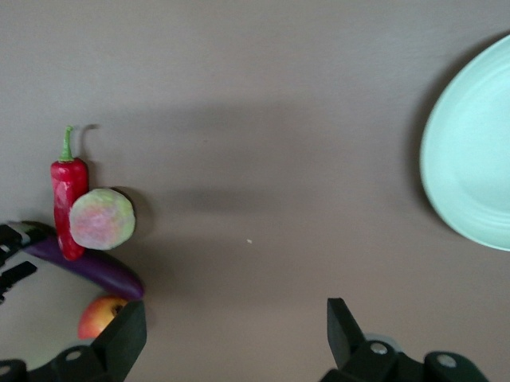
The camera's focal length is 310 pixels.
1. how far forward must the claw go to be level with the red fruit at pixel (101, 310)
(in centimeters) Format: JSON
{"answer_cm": 25.2}
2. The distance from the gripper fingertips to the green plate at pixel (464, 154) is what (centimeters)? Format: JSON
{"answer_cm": 29.6}
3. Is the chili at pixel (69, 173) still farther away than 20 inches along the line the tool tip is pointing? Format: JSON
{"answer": false}
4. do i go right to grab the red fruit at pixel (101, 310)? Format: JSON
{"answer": false}
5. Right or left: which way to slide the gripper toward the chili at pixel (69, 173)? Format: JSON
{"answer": "left"}
